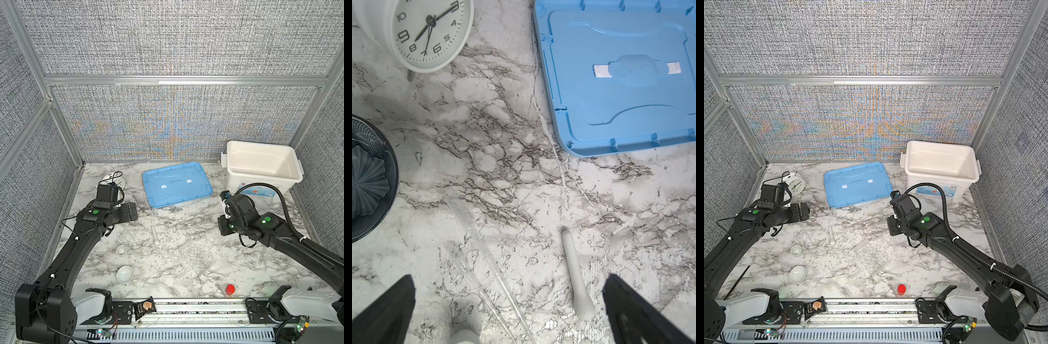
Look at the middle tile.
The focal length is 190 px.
**Question:** Would the gripper have to move left or right to meet the white pestle stick at (574, 274)?
**Answer:** Right.

**Question:** Along the approach vector, what's the offset from the TCP to the white pestle stick at (574, 274)?
**Answer:** Approximately 4.1 inches.

